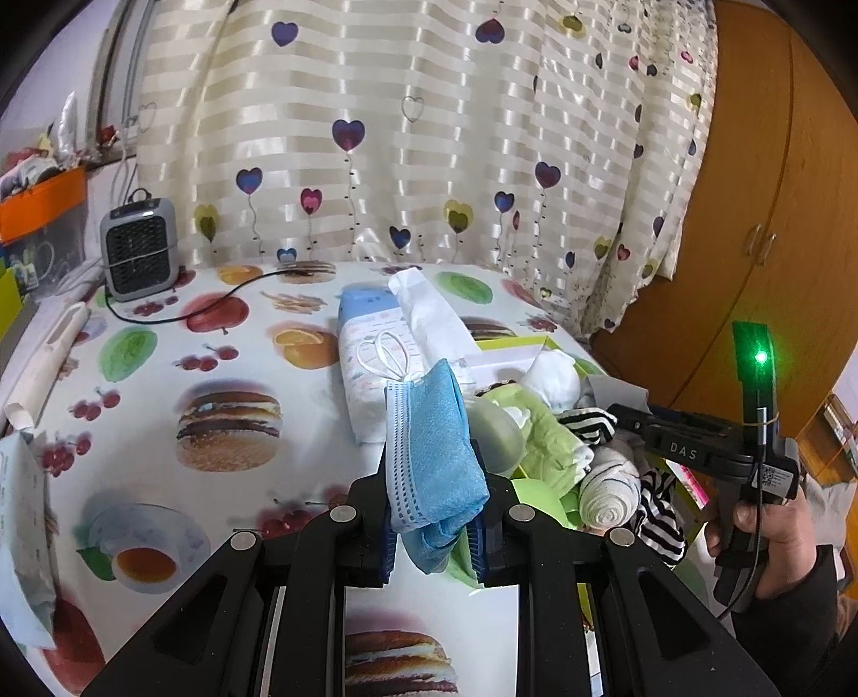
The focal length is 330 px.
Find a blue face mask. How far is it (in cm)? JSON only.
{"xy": [436, 482], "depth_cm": 8.2}
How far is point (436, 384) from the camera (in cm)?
12.6
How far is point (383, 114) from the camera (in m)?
0.46
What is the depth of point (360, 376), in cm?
22.8
